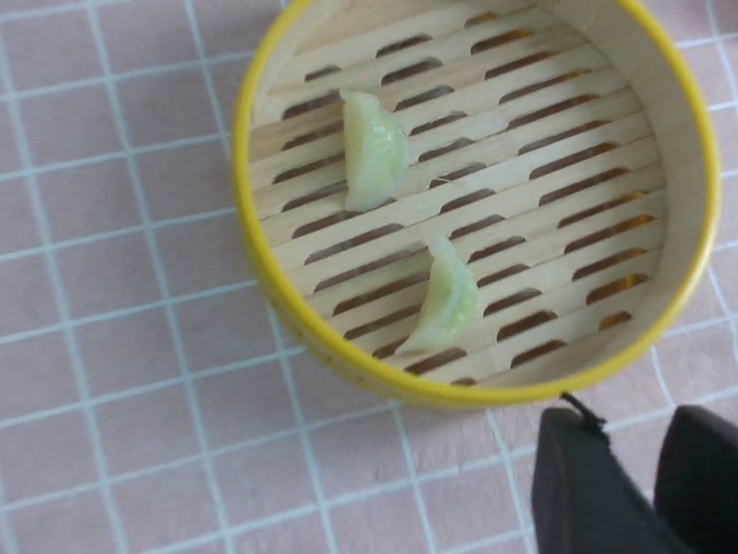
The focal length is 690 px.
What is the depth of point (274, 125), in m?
0.33
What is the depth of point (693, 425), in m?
0.11
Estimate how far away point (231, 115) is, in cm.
36.5
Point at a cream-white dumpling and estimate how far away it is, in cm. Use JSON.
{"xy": [378, 155], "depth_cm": 32.4}
